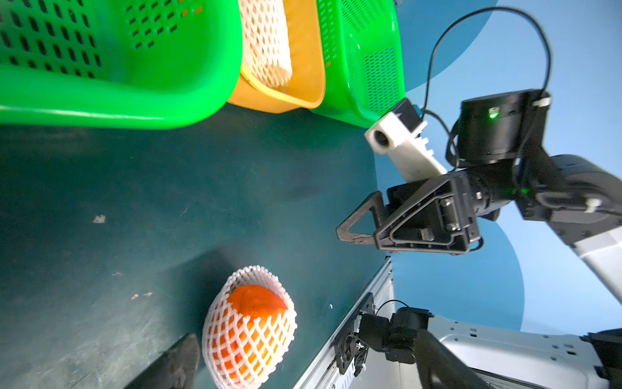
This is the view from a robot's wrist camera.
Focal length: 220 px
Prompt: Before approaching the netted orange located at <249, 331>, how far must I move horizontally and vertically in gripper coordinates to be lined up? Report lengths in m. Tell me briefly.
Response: You'd move 0.05 meters to the left and 0.07 meters down.

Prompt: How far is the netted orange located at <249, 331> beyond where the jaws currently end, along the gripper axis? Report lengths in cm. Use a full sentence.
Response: Moving straight along its axis, the tool tip reaches the level of the netted orange located at <249, 331> after 5 centimeters.

